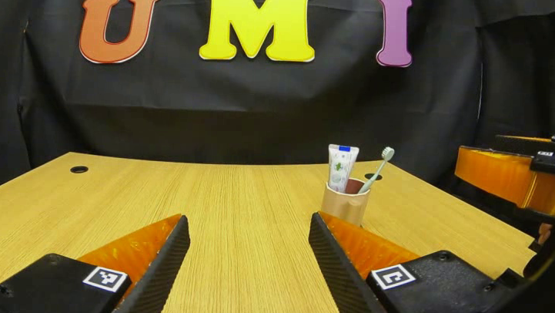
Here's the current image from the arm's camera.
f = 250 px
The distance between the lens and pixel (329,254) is 117 millimeters.
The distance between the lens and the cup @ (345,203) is 427 millimeters.
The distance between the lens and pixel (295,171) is 826 millimeters.
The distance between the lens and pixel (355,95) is 803 millimeters.
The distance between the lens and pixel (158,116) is 746 millimeters.
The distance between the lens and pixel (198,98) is 737 millimeters.
